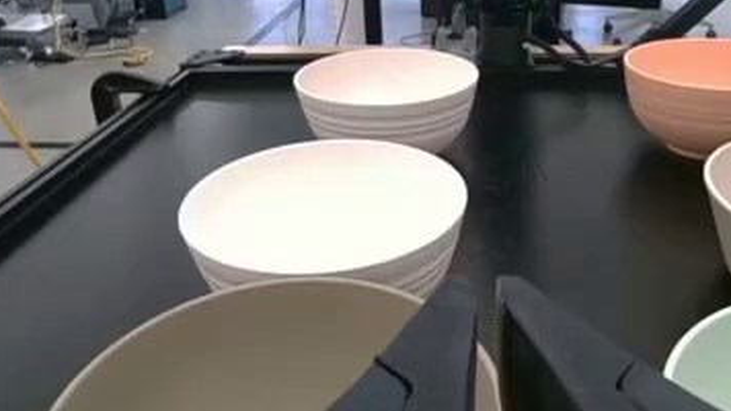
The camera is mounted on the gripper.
Pixel [434, 309] has a depth from the camera of 3.6 inches.
The depth of pixel [713, 132] is 19.2 inches.
Measured point to point, pixel [374, 21] and pixel [497, 190] are 41.3 inches apart.
From the lens, pixel [645, 301] is about 15.1 inches away.
Pixel [508, 144] has a depth from the camera of 23.5 inches.
The image puts pixel [374, 21] at a depth of 58.5 inches.
